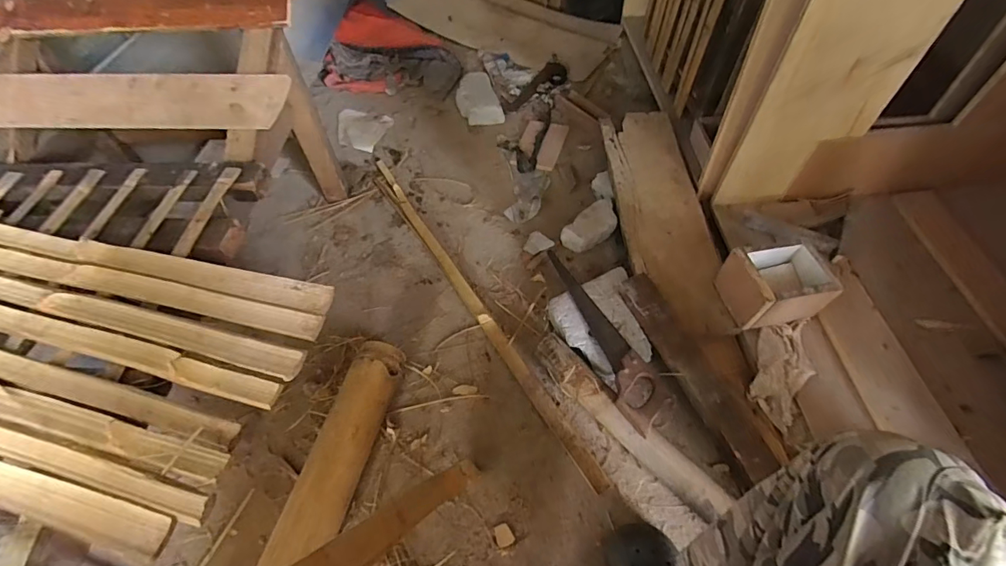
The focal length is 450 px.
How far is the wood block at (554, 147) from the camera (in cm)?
130.3
